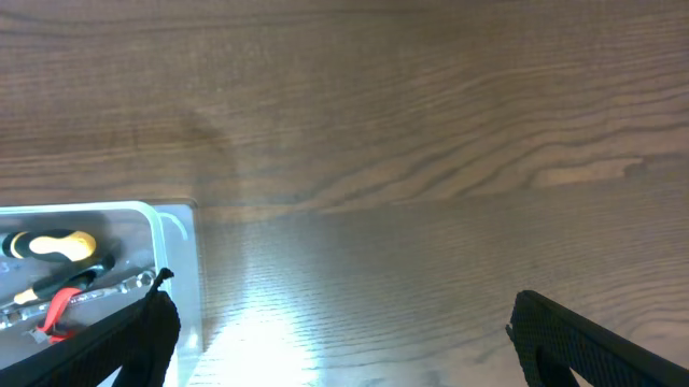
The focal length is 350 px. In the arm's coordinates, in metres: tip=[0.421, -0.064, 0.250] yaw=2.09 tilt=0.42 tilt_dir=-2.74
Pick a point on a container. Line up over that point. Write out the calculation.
Container: pixel (152, 229)
Going straight down, the gripper lands at: (329, 223)
Error right in the picture ≈ -0.177 m
Error up in the picture ≈ -0.006 m
Picture right, in the arm's axes = (cos(yaw), sin(yaw)) = (cos(2.09), sin(2.09)) = (-0.496, 0.868)
Picture up, in the arm's axes = (-sin(yaw), cos(yaw)) = (-0.868, -0.496)
Move = error right × picture right + error up × picture up = -0.177 × (-0.496, 0.868) + (-0.006) × (-0.868, -0.496) = (0.093, -0.151) m
New position = tip + move = (0.421, -0.064) + (0.093, -0.151) = (0.514, -0.215) m
Length of the move = √(0.093² + (-0.151)²) = 0.177 m
Lined up before moving (within 0.02 m)? 0.177 ≥ 0.02, so no
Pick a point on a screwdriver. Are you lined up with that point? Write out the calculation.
Screwdriver: pixel (60, 246)
Going straight down, the gripper lands at: (329, 223)
Error right in the picture ≈ -0.246 m
Error up in the picture ≈ -0.018 m
Picture right, in the arm's axes = (cos(yaw), sin(yaw)) = (cos(2.09), sin(2.09)) = (-0.496, 0.868)
Picture up, in the arm's axes = (-sin(yaw), cos(yaw)) = (-0.868, -0.496)
Move = error right × picture right + error up × picture up = -0.246 × (-0.496, 0.868) + (-0.018) × (-0.868, -0.496) = (0.138, -0.205) m
New position = tip + move = (0.421, -0.064) + (0.138, -0.205) = (0.559, -0.269) m
Length of the move = √(0.138² + (-0.205)²) = 0.247 m
Lined up (within 0.02 m)? 0.247 ≥ 0.02, so no
